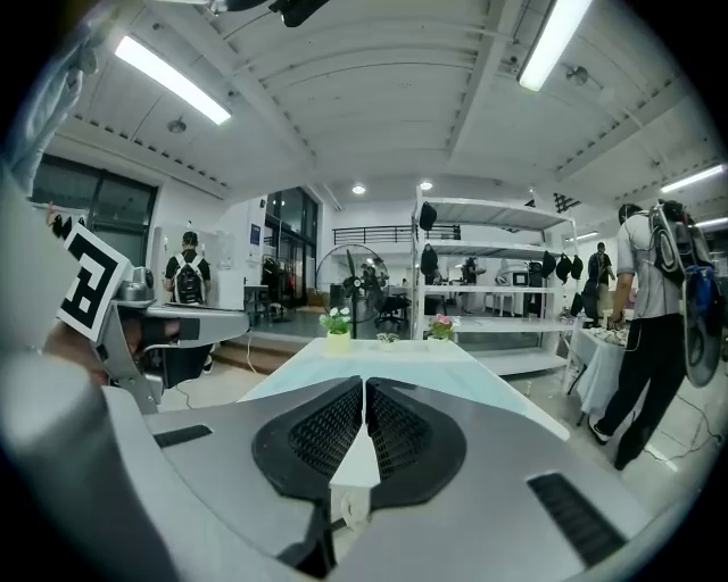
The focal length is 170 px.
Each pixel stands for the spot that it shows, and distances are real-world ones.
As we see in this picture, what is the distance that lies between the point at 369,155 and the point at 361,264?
1.677 m

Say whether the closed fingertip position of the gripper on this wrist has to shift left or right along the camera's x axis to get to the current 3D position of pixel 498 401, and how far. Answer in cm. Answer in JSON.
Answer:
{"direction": "right", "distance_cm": 33.0}

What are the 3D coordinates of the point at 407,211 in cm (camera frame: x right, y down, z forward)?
(195.6, -380.1, 729.5)

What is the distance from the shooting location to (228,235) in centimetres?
240.6

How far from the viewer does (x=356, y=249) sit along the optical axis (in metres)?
1.677

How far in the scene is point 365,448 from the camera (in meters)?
0.233

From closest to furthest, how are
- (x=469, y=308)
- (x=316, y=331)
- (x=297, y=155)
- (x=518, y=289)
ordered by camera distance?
(x=518, y=289)
(x=297, y=155)
(x=316, y=331)
(x=469, y=308)

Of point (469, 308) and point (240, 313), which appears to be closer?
point (240, 313)

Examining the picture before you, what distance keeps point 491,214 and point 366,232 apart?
664.0 centimetres

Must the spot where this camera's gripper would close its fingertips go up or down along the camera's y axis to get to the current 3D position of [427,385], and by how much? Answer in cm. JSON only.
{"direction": "down", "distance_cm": 19.9}

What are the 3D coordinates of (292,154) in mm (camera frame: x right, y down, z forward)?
(-1001, -1960, 1887)

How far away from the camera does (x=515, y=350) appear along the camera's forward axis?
5.993 feet

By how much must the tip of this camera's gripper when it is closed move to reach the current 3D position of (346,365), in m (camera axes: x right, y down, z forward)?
(-0.057, 0.190, 0.458)

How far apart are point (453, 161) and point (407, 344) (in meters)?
2.527

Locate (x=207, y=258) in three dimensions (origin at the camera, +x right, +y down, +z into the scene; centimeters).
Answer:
(-230.7, -53.4, 197.0)

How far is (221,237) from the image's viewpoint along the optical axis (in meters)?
2.240

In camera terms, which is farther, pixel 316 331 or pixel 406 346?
pixel 316 331

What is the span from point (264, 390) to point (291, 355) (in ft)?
6.144

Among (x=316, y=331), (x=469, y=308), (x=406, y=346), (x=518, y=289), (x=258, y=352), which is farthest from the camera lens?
(x=469, y=308)

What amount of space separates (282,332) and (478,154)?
13.103 ft

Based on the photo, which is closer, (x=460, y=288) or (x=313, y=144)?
(x=460, y=288)

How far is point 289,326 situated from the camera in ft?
9.859

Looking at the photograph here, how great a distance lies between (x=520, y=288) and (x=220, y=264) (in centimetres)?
392.3

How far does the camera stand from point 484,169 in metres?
1.791

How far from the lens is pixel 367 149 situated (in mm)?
1938

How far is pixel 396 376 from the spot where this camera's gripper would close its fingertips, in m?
0.442

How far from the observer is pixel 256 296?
3.458 metres
